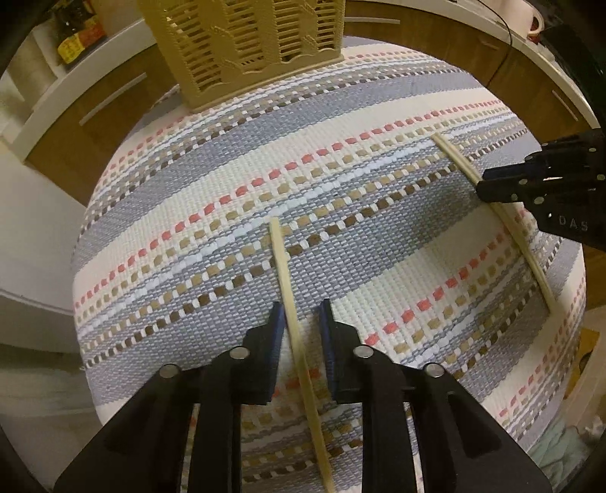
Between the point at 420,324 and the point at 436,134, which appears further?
the point at 436,134

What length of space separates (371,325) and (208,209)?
0.12 m

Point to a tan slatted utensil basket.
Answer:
(246,45)

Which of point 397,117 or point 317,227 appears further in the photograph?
point 397,117

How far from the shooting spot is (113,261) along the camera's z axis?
13.3cm

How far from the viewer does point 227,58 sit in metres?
0.14

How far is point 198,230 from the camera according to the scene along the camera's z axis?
0.14 meters

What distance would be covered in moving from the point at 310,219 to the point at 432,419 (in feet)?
0.38

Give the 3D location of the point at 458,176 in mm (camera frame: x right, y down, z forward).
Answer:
(117, -57, 141)

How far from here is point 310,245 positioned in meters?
0.13

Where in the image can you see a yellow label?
(71,50)

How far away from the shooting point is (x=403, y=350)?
11.1cm

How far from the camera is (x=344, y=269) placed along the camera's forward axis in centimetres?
12.5

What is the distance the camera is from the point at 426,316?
115 mm

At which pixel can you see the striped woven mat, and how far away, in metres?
(227, 182), 0.145 metres

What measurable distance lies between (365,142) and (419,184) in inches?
1.91

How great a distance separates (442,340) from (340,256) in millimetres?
80

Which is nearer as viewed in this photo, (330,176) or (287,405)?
(287,405)

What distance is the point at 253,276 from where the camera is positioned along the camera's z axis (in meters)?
0.13

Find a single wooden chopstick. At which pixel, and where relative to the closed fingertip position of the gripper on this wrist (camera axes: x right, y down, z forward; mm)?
(287, 288), offset (-8, -15, -9)

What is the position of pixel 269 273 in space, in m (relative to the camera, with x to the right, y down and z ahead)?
(-0.019, 0.012, 0.126)
